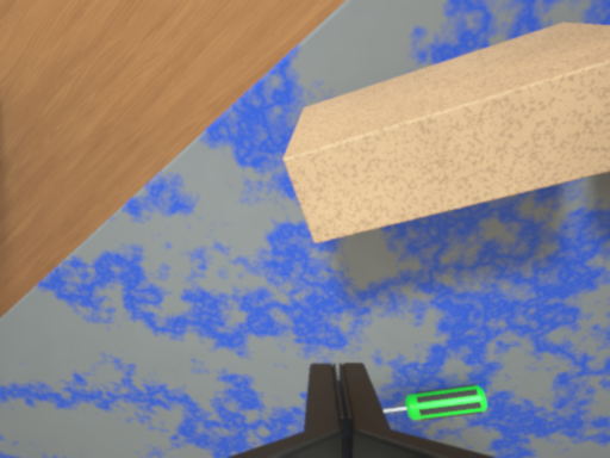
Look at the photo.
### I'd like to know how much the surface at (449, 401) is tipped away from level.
roughly 54 degrees

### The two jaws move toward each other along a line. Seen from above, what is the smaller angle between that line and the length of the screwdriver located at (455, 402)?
roughly 19 degrees

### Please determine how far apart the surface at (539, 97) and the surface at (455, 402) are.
roughly 27.1 centimetres

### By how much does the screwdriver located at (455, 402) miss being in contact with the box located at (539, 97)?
roughly 21.5 centimetres

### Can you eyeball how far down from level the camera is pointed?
roughly 61 degrees

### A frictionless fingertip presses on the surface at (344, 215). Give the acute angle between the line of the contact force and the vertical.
roughly 0 degrees

